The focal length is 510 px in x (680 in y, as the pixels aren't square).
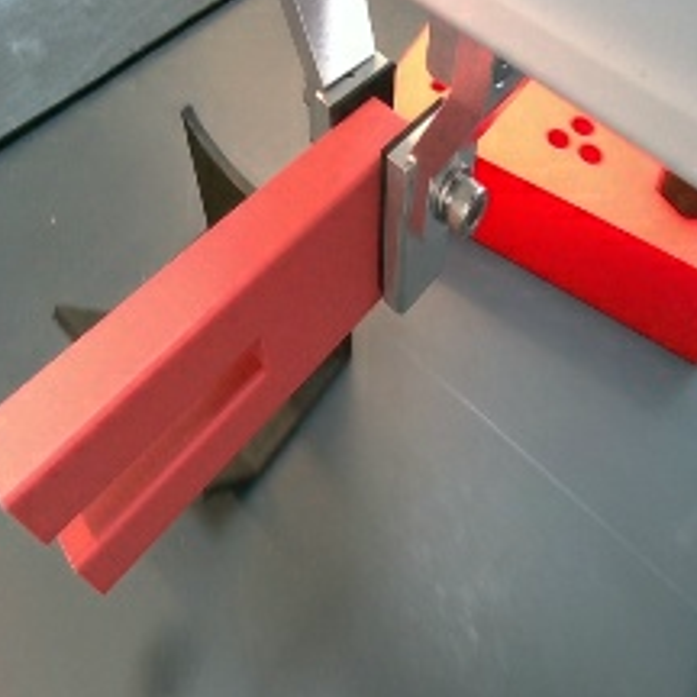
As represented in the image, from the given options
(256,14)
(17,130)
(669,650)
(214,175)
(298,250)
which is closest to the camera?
(298,250)

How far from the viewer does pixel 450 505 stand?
25.7 centimetres

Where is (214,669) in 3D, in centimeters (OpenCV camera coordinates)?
(-6.0, 10.8, 22.5)

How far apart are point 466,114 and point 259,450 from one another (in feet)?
0.624

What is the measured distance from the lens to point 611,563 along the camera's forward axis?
0.244 metres

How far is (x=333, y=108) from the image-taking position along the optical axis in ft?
0.437

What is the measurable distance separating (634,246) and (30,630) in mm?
338

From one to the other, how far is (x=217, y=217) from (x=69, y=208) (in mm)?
120

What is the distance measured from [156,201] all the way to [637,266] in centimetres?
30.9

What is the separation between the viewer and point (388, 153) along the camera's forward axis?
0.405 ft

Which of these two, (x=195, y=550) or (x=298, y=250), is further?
(x=195, y=550)

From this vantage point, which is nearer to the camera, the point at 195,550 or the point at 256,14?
the point at 195,550

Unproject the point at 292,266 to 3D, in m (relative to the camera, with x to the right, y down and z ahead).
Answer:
(-0.013, -0.015, 0.120)

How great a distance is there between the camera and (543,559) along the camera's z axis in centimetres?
24.5

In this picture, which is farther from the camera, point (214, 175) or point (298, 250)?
point (214, 175)

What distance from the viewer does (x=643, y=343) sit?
0.300m

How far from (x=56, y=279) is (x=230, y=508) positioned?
0.562ft

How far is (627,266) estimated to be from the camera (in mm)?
283

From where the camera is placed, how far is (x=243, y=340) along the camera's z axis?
0.390 feet

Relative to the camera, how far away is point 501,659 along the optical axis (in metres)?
0.225

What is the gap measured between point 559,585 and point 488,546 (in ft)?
0.116

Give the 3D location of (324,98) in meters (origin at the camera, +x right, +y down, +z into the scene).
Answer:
(-0.006, -0.050, 0.134)

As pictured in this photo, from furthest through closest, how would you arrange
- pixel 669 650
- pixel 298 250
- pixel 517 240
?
pixel 517 240
pixel 669 650
pixel 298 250
